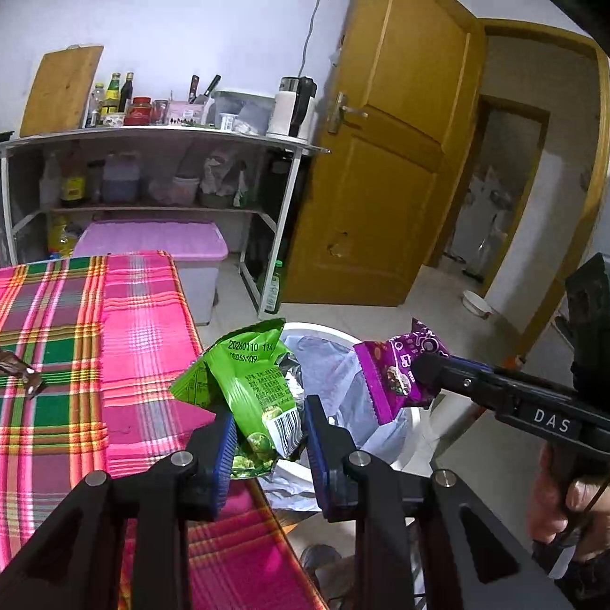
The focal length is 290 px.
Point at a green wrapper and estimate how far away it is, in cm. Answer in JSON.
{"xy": [257, 394], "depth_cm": 11.2}
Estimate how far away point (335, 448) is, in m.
0.085
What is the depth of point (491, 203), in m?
2.384
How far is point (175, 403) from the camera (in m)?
0.230
